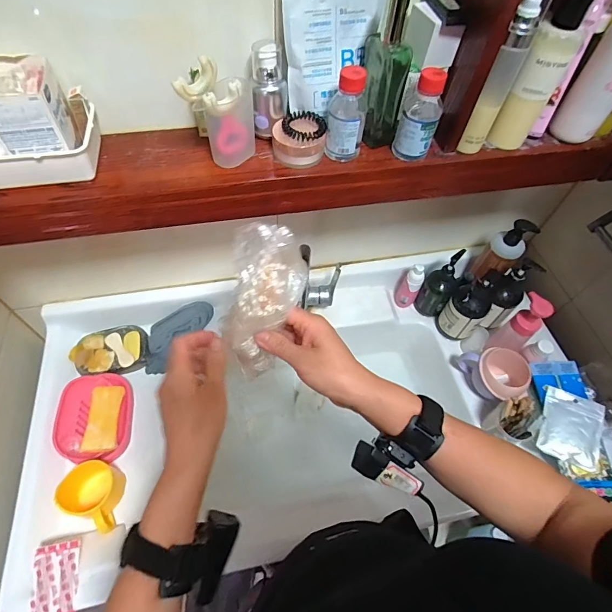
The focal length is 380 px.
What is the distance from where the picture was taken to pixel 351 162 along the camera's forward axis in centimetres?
48.1

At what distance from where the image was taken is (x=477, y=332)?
0.844 meters

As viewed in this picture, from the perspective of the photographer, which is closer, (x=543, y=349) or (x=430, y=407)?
(x=430, y=407)

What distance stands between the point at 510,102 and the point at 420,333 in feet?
1.696

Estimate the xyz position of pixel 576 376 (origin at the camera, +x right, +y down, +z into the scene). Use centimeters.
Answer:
(50.0, 12.9, 72.9)

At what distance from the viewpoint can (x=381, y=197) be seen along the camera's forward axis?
516mm

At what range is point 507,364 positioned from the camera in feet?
2.505

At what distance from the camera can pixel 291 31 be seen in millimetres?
407

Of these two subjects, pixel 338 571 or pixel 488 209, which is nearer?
pixel 338 571

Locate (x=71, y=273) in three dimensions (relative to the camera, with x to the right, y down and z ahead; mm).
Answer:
(-472, -66, 757)

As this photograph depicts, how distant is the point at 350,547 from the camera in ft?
1.476

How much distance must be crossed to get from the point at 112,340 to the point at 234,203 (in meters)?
0.450

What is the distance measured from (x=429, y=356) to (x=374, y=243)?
0.333 metres

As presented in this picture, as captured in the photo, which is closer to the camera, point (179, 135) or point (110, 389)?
point (179, 135)

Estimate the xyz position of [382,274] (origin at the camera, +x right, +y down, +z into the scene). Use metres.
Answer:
(0.171, -0.072, 0.862)

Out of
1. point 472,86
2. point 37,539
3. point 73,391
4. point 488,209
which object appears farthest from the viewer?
point 488,209

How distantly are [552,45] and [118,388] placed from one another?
2.619 ft

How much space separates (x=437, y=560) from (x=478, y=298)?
0.470m

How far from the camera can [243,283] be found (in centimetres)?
38.0

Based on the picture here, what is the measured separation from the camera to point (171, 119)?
1.605 ft

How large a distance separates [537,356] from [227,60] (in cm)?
74.4

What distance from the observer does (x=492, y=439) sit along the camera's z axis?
1.251 ft

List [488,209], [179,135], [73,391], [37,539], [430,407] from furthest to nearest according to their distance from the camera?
1. [488,209]
2. [73,391]
3. [37,539]
4. [179,135]
5. [430,407]
